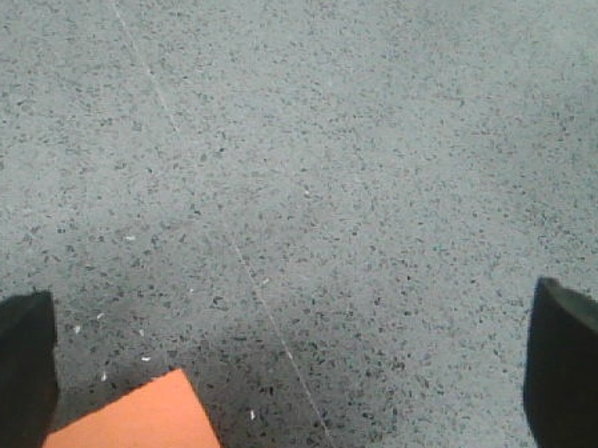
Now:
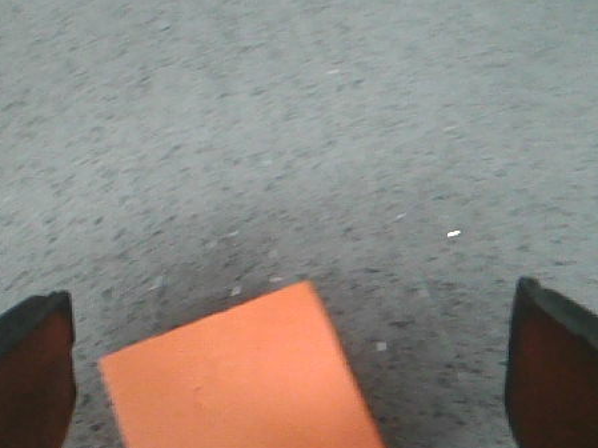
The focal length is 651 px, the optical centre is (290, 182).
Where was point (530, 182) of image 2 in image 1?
[379, 238]
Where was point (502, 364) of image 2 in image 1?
[363, 416]
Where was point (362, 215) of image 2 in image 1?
[229, 284]
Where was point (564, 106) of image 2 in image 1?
[404, 165]
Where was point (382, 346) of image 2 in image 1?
[253, 414]
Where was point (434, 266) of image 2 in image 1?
[298, 327]
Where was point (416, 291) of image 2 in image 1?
[282, 354]
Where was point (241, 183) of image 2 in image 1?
[106, 261]
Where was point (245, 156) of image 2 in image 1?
[109, 233]
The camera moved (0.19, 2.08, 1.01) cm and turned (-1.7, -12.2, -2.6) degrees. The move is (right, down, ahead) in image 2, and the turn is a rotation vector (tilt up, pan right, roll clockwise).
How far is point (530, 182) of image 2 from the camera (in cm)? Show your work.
Match in image 1: (379, 238)
Lens distortion: small
With the camera's turn undone = (379, 238) rotated by (1.7, 12.2, 2.6) degrees = (524, 228)
Disparity in y = 228 - 182 = 46 px
Pixels from centre = 228 - 182 = 46 px
Depth = (focal length * move down - pixels from centre * move ahead) / disparity = (651 * 2.08 - 46 * 1.01) / 46 = (1354.08 - 46.46) / 46 = 1307.62 / 46 = 28.4 cm
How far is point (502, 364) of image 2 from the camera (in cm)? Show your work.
Match in image 1: (363, 416)
Lens distortion: small
With the camera's turn undone = (363, 416) rotated by (1.7, 12.2, 2.6) degrees = (497, 411)
Disparity in y = 411 - 364 = 47 px
Pixels from centre = 411 - 182 = 229 px
Depth = (focal length * move down - pixels from centre * move ahead) / disparity = (651 * 2.08 - 229 * 1.01) / 47 = (1354.08 - 231.29) / 47 = 1122.79 / 47 = 23.9 cm
